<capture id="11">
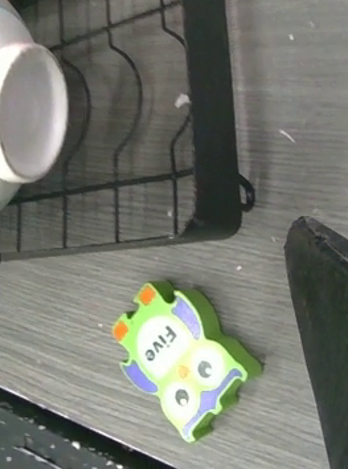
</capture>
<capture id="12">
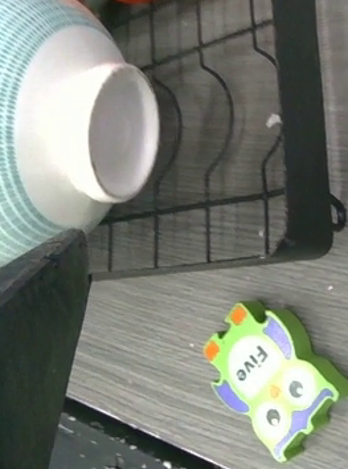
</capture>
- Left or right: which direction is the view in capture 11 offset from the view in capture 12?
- Right.
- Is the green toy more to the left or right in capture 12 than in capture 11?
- Right.
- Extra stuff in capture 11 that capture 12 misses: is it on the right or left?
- Right.
